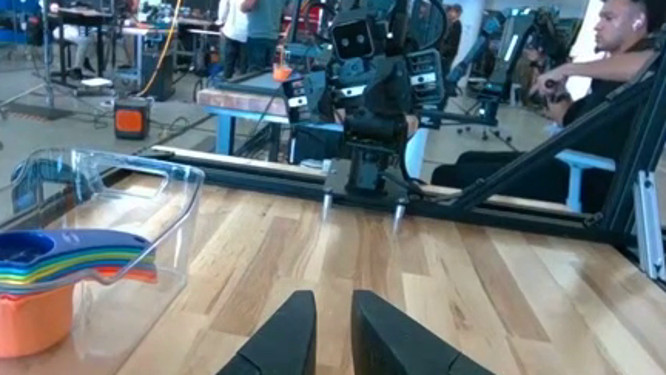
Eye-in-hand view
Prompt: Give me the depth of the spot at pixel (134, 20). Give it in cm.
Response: 417.8 centimetres.

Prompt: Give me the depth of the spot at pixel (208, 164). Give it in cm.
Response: 80.8 centimetres.

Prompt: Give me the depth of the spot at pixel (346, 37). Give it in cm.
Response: 58.2 centimetres.

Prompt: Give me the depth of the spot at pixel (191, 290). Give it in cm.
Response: 45.9 centimetres.

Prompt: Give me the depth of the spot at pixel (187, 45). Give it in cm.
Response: 438.0 centimetres.

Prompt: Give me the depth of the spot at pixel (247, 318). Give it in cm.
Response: 42.6 centimetres.

